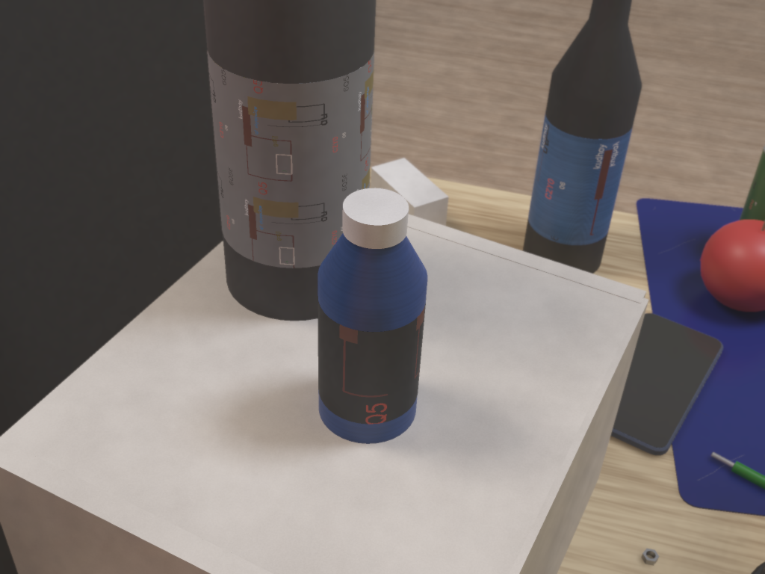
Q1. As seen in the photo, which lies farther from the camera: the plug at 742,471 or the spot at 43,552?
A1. The plug at 742,471.

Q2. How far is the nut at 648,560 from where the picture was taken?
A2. 640 millimeters from the camera.

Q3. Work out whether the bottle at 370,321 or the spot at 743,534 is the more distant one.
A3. That's the spot at 743,534.

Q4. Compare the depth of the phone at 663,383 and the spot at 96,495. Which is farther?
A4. I think the phone at 663,383.

